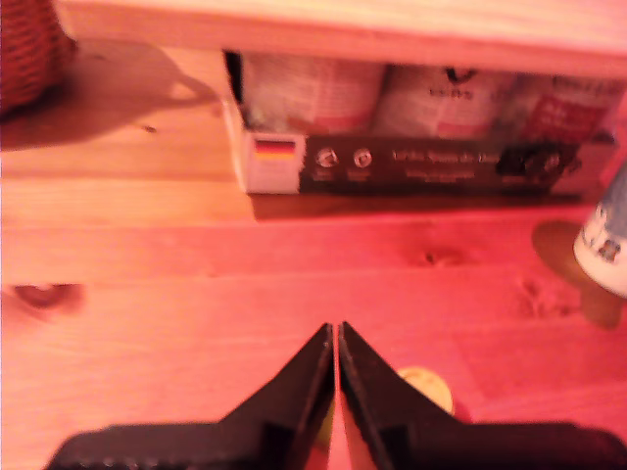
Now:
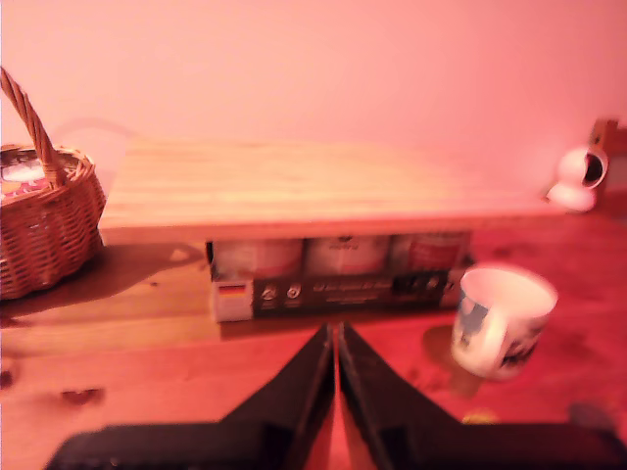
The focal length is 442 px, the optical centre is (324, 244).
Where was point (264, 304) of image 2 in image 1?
[319, 172]
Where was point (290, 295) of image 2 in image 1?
[359, 163]
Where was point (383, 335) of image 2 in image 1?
[480, 231]
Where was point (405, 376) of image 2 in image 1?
[521, 292]
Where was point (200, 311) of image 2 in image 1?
[219, 176]
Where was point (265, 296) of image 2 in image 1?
[322, 161]
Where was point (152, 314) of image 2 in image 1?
[150, 174]
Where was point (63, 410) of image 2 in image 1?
[21, 316]
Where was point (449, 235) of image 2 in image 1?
[601, 90]
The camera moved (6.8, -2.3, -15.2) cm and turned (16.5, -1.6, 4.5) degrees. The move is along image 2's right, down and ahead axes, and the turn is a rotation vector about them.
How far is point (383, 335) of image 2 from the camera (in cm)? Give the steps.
In image 1: (480, 231)
Lens distortion: small
Corrected for the turn = (480, 231) rotated by (-16.5, 1.6, -4.5) degrees = (503, 348)
Disparity in x = 503 − 383 = 120 px
Pixels from centre = 503 − 324 = 179 px
Depth = (focal length × move right − pixels from centre × move ahead) / disparity = (442 × 6.8 − 179 × (-15.2)) / 120 = (3005.6 − (-2720.8)) / 120 = 5726.4 / 120 = 47.7 cm
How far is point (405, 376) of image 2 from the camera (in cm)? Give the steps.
In image 1: (521, 292)
Lens distortion: small
Corrected for the turn = (521, 292) rotated by (-16.5, 1.6, -4.5) degrees = (560, 412)
Disparity in x = 560 − 405 = 155 px
Pixels from centre = 560 − 324 = 236 px
Depth = (focal length × move right − pixels from centre × move ahead) / disparity = (442 × 6.8 − 236 × (-15.2)) / 155 = (3005.6 − (-3587.2)) / 155 = 6592.8 / 155 = 42.5 cm
